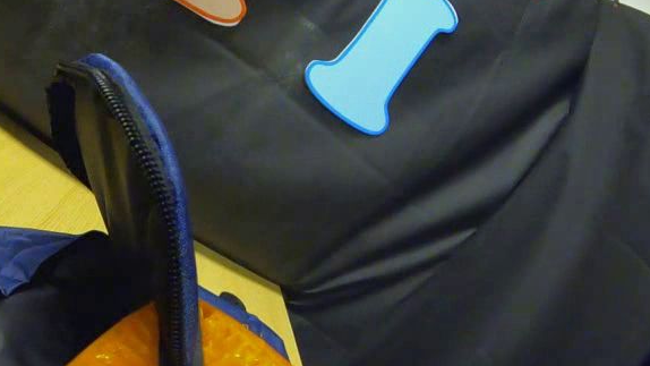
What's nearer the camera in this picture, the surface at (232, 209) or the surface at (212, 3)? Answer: The surface at (212, 3).
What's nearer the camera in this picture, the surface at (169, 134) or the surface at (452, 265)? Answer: The surface at (169, 134).
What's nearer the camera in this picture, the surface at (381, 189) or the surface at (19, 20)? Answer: The surface at (19, 20).
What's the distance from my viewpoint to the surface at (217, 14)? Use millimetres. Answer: 409 millimeters.
